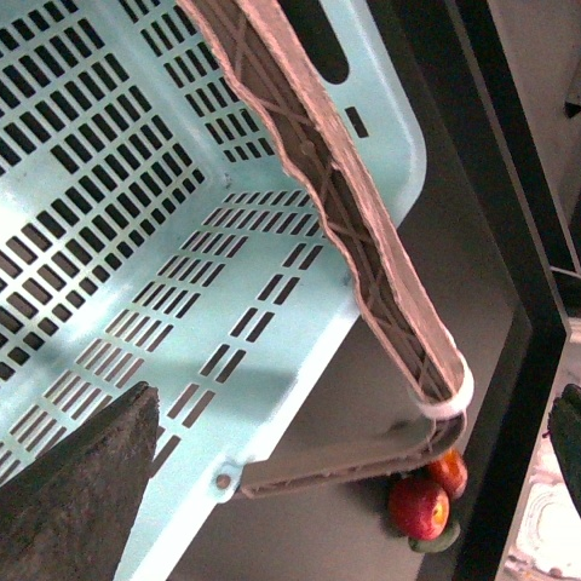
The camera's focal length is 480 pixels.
The gap from the gripper tips to the handle is around 4.9 centimeters.
Ignoring sideways offset, the basket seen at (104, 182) is ahead of the fingertips along the gripper's axis by 29.9 centimeters.
Measured against the claw, the basket lies left.
